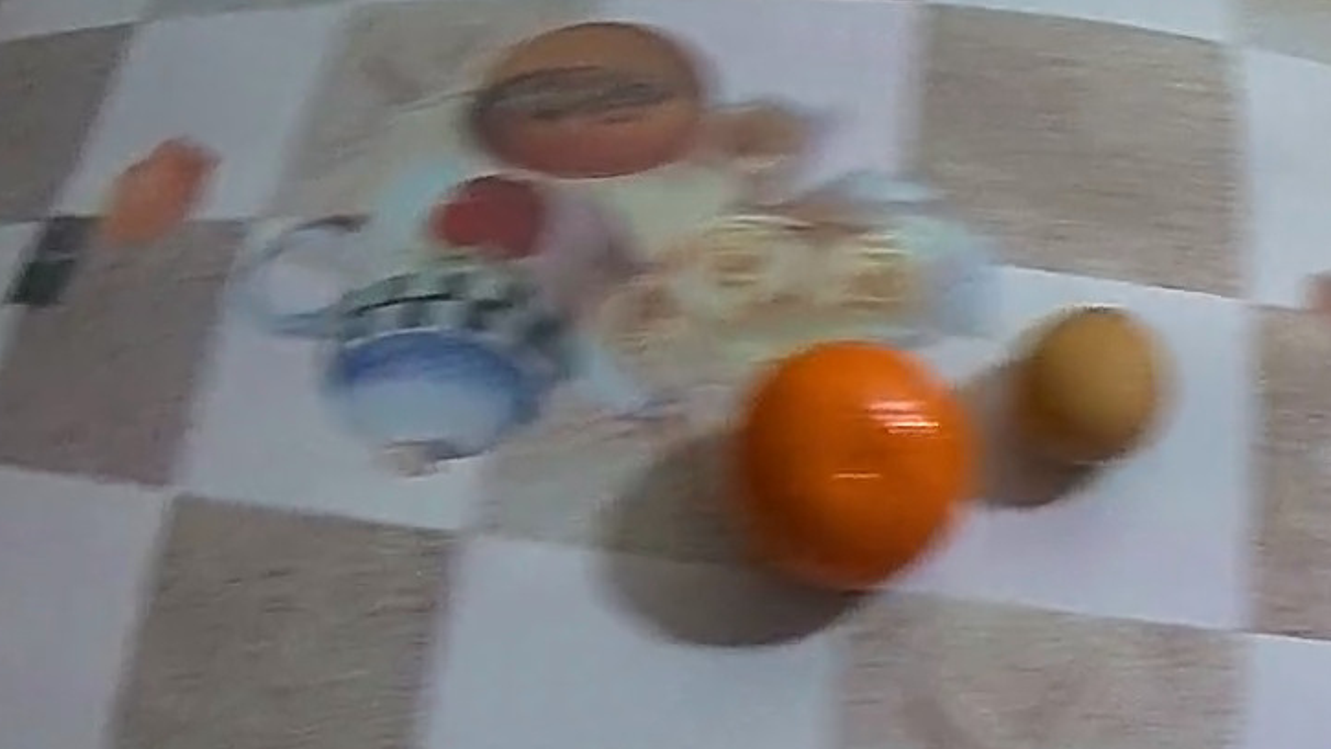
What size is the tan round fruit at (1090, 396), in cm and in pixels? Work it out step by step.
Real span ≈ 2.5 cm
Edges: (1090, 307), (1090, 465)
Span in pixels = 465 - 307 = 158 px
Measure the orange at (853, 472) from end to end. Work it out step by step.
Real span ≈ 3.6 cm
Edges: (853, 344), (853, 590)
Span in pixels = 590 - 344 = 246 px
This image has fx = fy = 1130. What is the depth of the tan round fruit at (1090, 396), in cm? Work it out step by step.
Distance = focal length × real span / span in pixels = 1130 × 2.5 / 158 = 17.9 cm
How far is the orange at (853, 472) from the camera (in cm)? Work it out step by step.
Distance = focal length × real span / span in pixels = 1130 × 3.6 / 246 = 16.5 cm
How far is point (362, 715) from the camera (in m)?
0.18
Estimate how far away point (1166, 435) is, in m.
0.18
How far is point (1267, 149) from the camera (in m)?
0.20
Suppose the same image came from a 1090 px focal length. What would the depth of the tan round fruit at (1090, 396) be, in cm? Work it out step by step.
Distance = focal length × real span / span in pixels = 1090 × 2.5 / 158 = 17.2 cm
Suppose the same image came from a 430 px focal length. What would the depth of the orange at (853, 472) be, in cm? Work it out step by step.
Distance = focal length × real span / span in pixels = 430 × 3.6 / 246 = 6.3 cm
